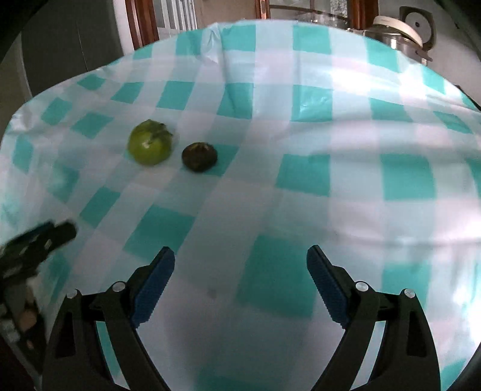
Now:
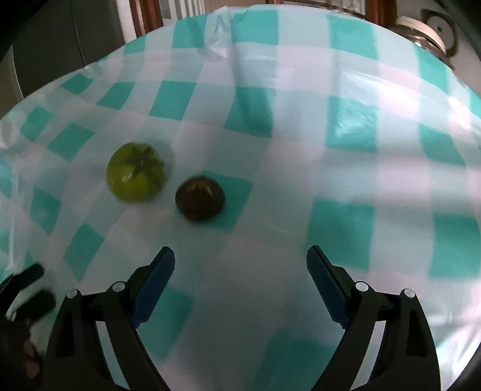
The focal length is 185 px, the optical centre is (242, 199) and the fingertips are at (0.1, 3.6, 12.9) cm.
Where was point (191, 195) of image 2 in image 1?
[193, 151]
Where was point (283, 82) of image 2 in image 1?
[260, 78]
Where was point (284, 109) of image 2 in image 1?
[261, 98]
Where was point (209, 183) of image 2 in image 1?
[207, 144]
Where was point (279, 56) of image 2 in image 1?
[256, 59]
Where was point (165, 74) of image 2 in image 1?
[170, 75]
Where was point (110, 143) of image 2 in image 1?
[126, 126]
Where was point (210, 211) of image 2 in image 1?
[207, 162]
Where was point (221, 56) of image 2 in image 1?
[213, 61]
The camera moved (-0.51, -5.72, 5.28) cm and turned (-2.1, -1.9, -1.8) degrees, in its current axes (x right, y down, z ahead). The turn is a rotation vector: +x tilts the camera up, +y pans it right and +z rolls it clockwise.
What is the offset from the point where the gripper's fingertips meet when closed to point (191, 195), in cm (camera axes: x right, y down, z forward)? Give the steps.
In image 1: (193, 151)
Lens distortion: small
Corrected for the turn = (193, 151) rotated by (2.1, 1.9, 1.8) degrees = (201, 143)
Shift in y = 143 − 195 = -52 px
Pixels from centre = 143 − 199 = -56 px
Depth = (focal length × move down − pixels from centre × move ahead) / shift = (185 × (-5.72) − (-56) × 5.28) / (-52) = (-1058.2 − (-295.68)) / (-52) = -762.52 / (-52) = 14.7 cm
Right of the camera = (x − centre x) × depth / focal length = (191 − 242) × 14.7 / 185 = -4.1 cm
Down from the camera = (y − centre y) × depth / focal length = (195 − 199) × 14.7 / 185 = -0.3 cm
From the fingertips = (right, down, depth) − fingertips = (-4.1, -0.3, 14.7) − (0.1, 3.6, 12.9) = (-4.2, -3.9, 1.8) cm
Would the fingertips close on that exact spot? no
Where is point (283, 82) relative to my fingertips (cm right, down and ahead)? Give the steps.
In image 1: (260, 78)
Lens distortion: too large to triangulate
Depth ≈ 16.2 cm
Right of the camera ≈ 4.3 cm
Down from the camera ≈ -12.2 cm
From the fingertips = (right, down, depth) − fingertips = (4.3, -12.2, 16.2) − (0.1, 3.6, 12.9) = (4.2, -15.8, 3.3) cm
Would the fingertips close on that exact spot? no
